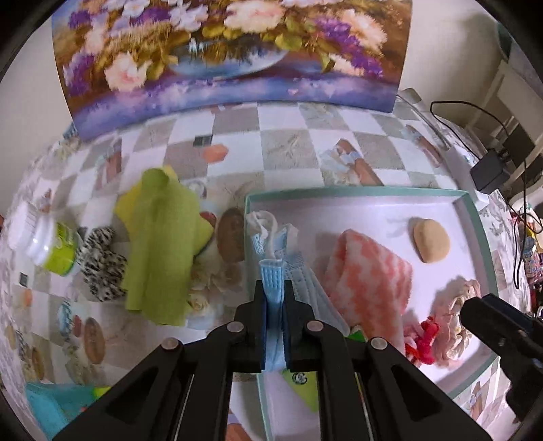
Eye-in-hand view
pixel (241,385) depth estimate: 13.7 cm.
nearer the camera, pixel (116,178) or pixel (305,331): Pixel (305,331).
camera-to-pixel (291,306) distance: 9.4 cm.
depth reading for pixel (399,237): 18.6 cm.
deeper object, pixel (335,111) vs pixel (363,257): Pixel (335,111).
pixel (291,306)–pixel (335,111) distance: 29.7 cm.
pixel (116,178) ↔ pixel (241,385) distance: 28.1 cm.
